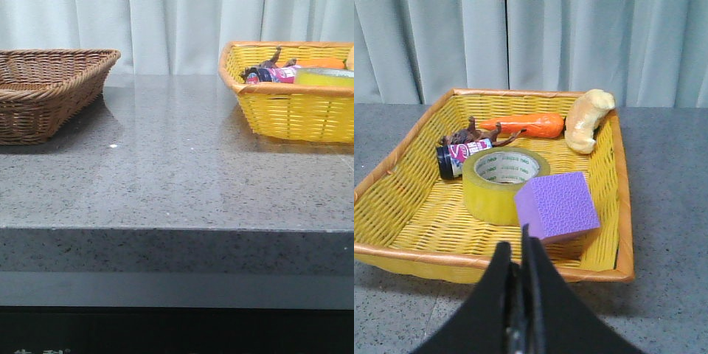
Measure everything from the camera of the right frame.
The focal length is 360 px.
1. Left or right of the gripper: the small dark can at pixel <459, 156>?
Options: left | right
left
2. Can you confirm the jaws are lined up with the purple block at pixel <558, 207> to within 0.05 m?
Options: No | Yes
No
3. Measured only along the gripper's pointing direction, how far away from the fingertips is the purple block at pixel <558, 207>?
Options: 0.221 m | 0.127 m
0.221 m
4. Give me the fingertip distance to the tape at pixel <496, 183>.
Options: 0.080 m | 0.303 m | 0.041 m | 0.156 m
0.303 m
5. Operator question: is the yellow basket at pixel <375, 201> to the gripper's left in this view?
Options: No | Yes
Yes
6. How far must the jaws travel forward to reach the level of the small dark can at pixel <459, 156>?
Options: 0.375 m | 0.235 m
0.375 m
